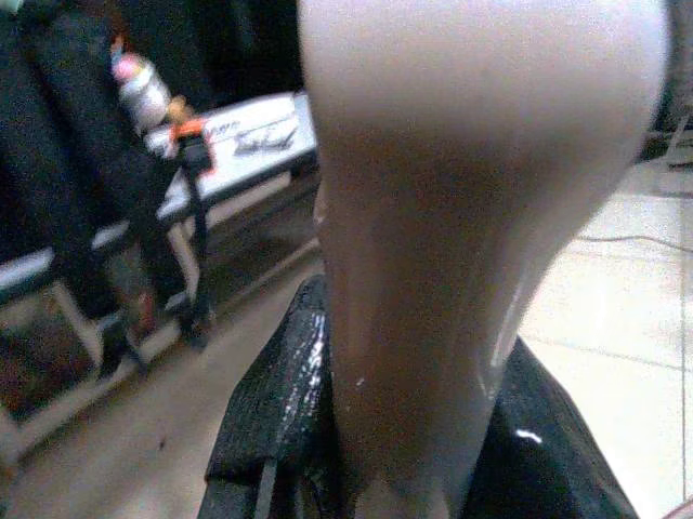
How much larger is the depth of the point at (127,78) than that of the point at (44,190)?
16.4 centimetres.
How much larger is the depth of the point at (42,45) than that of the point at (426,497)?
36.1 centimetres.
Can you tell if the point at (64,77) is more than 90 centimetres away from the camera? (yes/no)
No.
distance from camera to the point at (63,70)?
43.2 centimetres.
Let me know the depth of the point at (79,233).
45.0 centimetres.
